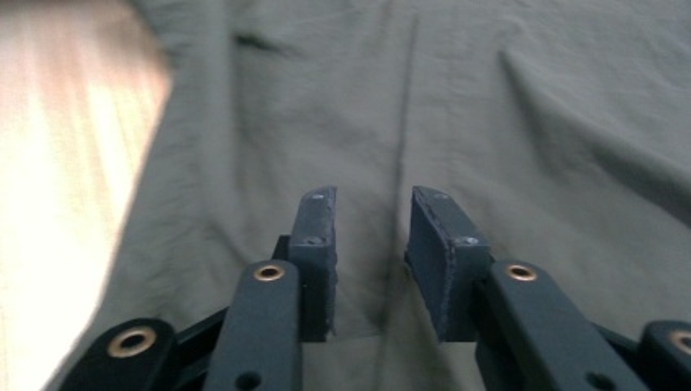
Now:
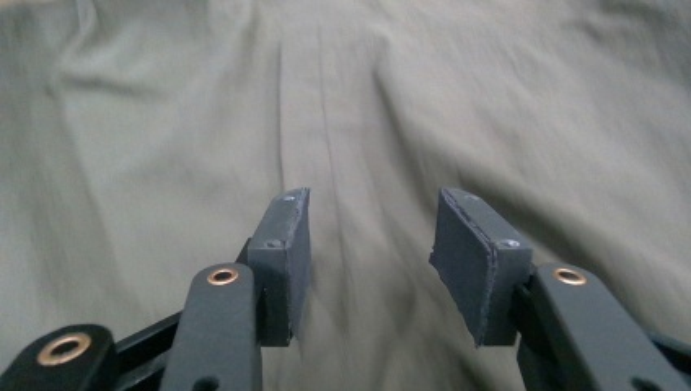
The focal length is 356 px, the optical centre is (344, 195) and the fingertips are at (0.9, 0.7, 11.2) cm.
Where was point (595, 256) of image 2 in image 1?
out of view
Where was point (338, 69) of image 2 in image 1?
[468, 46]
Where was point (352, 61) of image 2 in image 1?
[483, 38]
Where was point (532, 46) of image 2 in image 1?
[676, 37]
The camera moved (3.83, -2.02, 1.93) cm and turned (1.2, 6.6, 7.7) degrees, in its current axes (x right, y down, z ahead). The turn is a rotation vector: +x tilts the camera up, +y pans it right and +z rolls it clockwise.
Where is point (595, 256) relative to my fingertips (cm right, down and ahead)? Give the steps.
Same point in image 1: out of view, so can't triangulate
Depth by eye ≈ 12.5 cm
Right of the camera = (x - centre x) · depth / focal length = (595 - 344) · 12.5 / 356 = 8.8 cm
Down from the camera = (y - centre y) · depth / focal length = (256 - 195) · 12.5 / 356 = 2.1 cm
Offset = (right, down, depth) - fingertips = (8.8, 2.1, 12.5) - (0.9, 0.7, 11.2) = (7.9, 1.4, 1.3) cm
Would closing now pinch that exact spot? no
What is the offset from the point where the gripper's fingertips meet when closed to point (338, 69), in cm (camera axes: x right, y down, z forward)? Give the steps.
Same point in image 1: (468, 46)
Lens distortion: small
With the camera's turn undone = (468, 46) rotated by (-1.2, -6.6, -7.7) degrees = (403, 47)
Parallax in x = 403 - 338 = 65 px
Pixels from centre = 403 - 344 = 59 px
Depth = (focal length · move right - pixels from centre · move ahead) / parallax = (356 · 3.83 - 59 · 1.93) / 65 = (1363.48 - 113.87) / 65 = 1249.61 / 65 = 19.2 cm
Right of the camera = (x - centre x) · depth / focal length = (338 - 344) · 19.2 / 356 = -0.3 cm
Down from the camera = (y - centre y) · depth / focal length = (69 - 195) · 19.2 / 356 = -6.8 cm
Offset = (right, down, depth) - fingertips = (-0.3, -6.8, 19.2) - (0.9, 0.7, 11.2) = (-1.2, -7.5, 8.0) cm
Would closing now pinch that exact spot? no
